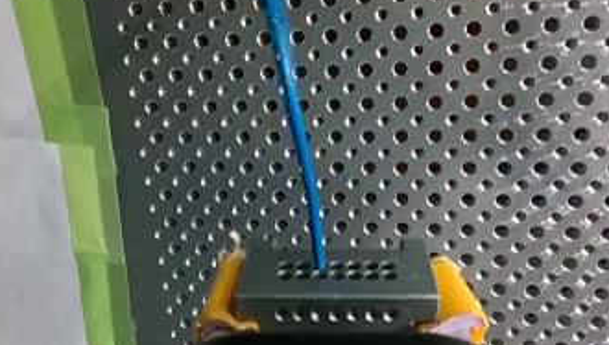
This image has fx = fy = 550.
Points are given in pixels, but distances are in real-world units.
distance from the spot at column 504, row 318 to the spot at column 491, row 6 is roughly 7.7 inches
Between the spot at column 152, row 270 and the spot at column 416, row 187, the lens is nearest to the spot at column 416, row 187.
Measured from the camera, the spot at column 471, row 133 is 12.9 inches away.
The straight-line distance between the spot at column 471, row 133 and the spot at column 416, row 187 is 1.8 inches.
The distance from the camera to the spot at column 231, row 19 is 13.3 inches.
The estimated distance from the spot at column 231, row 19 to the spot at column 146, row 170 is 4.7 inches.
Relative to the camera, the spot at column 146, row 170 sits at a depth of 15.0 inches.
